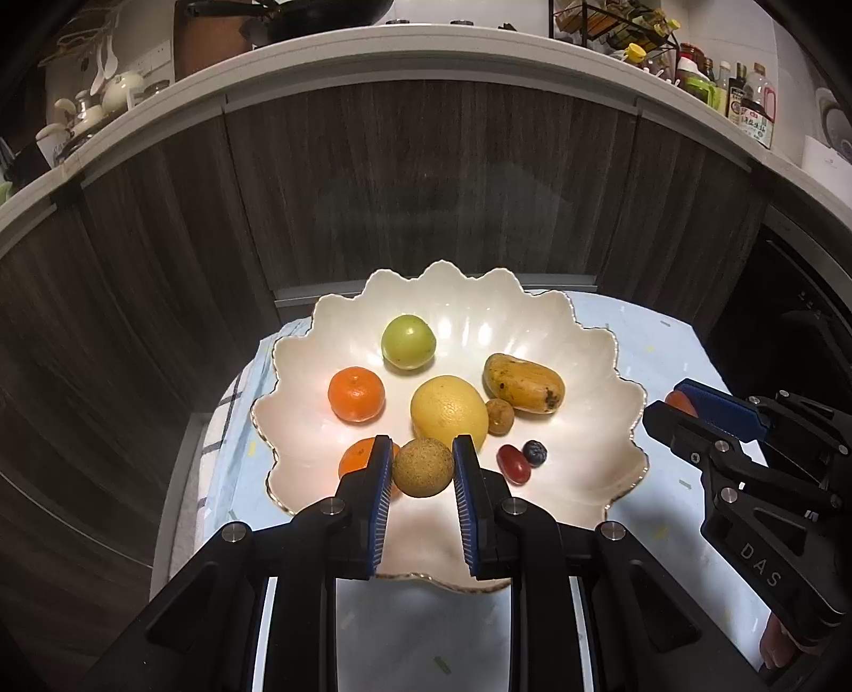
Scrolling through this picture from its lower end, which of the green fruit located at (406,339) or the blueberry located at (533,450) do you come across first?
the blueberry
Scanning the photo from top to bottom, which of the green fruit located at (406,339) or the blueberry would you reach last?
the blueberry
